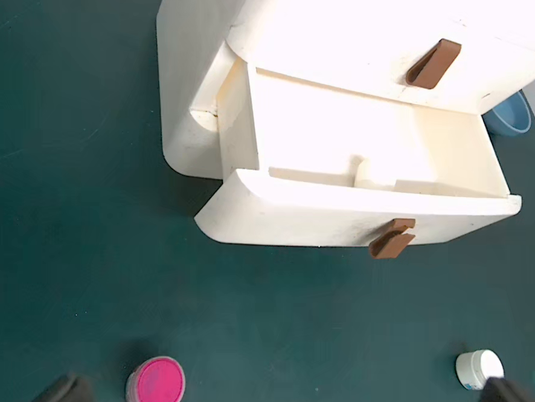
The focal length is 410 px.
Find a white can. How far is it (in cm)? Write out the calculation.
Position in the image: (472, 374)
Opposite edges: (458, 376), (501, 361)
Apparent size = √((501 - 458)² + (376 - 361)²) = 46 px
Physical size ≈ 4.7 cm
Distance from the camera = focal length · physical size / apparent size = 410 · 4.7 / 46 = 41.9 cm
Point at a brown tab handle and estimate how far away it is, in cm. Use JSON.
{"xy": [424, 74], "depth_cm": 28.3}
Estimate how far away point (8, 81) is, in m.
0.328
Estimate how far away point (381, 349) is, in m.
0.392
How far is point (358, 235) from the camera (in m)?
0.293
